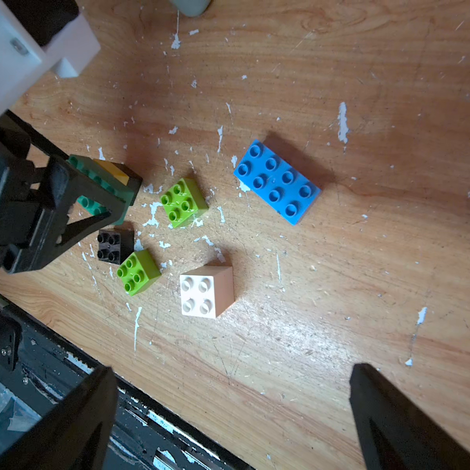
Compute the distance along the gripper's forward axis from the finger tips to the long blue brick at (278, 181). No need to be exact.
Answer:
About 13 cm.
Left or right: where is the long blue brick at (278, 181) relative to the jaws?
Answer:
Right.
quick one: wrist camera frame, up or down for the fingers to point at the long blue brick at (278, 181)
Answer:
Up.
